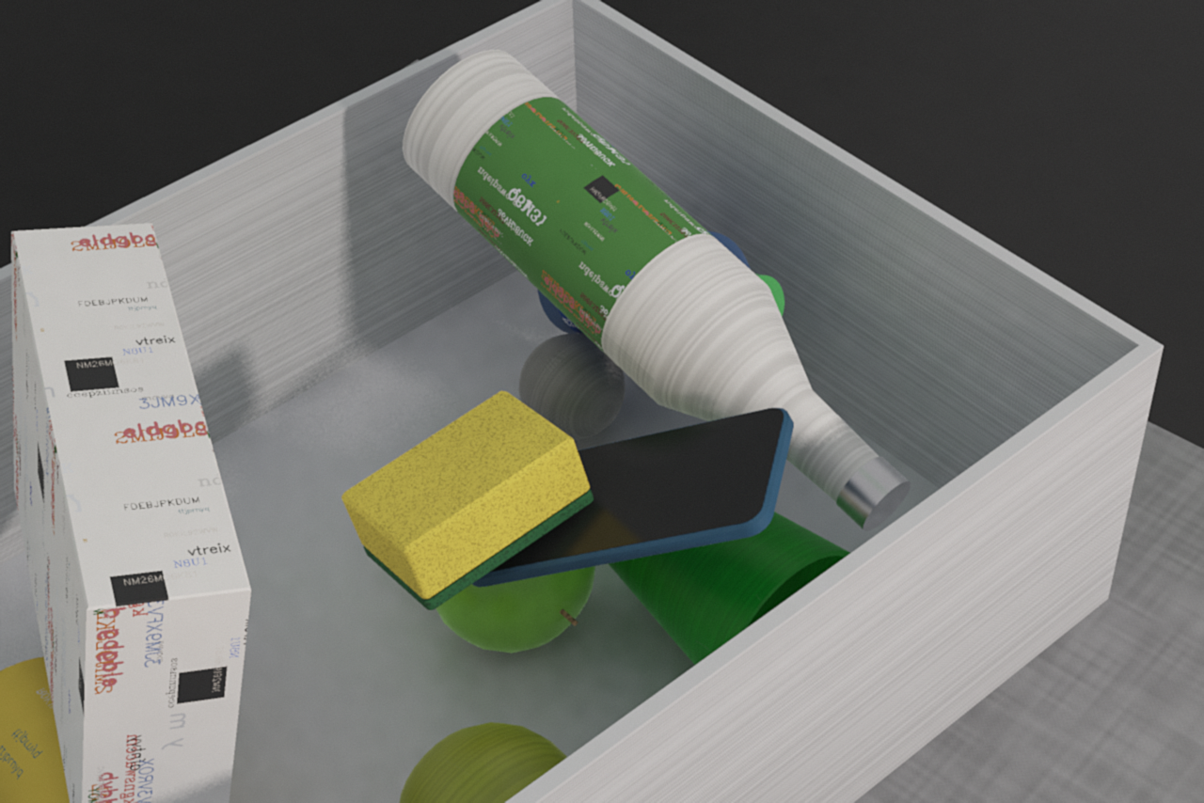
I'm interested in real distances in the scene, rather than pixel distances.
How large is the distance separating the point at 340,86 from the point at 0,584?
150.4 cm

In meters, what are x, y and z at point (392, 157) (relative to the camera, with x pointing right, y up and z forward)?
(-0.111, 0.130, 1.101)

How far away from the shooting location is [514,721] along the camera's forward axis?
98.2cm

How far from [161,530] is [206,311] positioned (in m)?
0.317

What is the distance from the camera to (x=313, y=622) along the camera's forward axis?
3.378 ft

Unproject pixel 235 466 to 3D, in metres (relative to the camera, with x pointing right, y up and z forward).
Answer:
(-0.196, -0.035, 1.110)

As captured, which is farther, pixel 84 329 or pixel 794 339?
pixel 794 339

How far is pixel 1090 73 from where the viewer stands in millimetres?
2463

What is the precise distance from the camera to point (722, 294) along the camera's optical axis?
37.23 inches

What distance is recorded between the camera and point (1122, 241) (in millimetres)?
2239

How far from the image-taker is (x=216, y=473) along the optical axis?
0.794m

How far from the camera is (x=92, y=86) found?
2.495 metres

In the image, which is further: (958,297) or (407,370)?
(407,370)

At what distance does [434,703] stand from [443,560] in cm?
12.9

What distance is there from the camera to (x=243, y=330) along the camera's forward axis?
1093 millimetres

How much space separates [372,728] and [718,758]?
21.8cm

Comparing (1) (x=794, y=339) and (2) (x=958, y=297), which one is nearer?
(2) (x=958, y=297)
